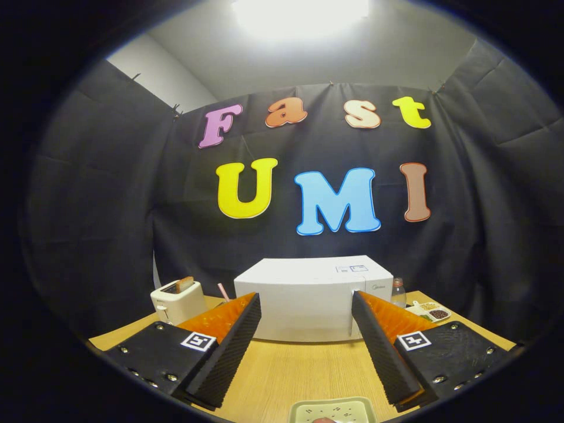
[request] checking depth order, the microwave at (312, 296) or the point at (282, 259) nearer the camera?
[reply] The microwave at (312, 296) is closer to the camera.
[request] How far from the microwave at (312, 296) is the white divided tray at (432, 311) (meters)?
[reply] approx 0.458 m
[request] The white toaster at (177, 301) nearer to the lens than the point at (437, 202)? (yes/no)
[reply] yes
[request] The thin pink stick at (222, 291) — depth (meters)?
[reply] Looks like 0.628 m.
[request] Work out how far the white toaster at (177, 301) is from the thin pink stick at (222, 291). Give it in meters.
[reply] It comes to 0.205 m.
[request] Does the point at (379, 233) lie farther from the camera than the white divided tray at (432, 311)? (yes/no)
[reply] yes
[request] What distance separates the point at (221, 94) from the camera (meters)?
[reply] Estimated at 1.862 m.
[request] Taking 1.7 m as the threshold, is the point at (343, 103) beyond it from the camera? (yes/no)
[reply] no
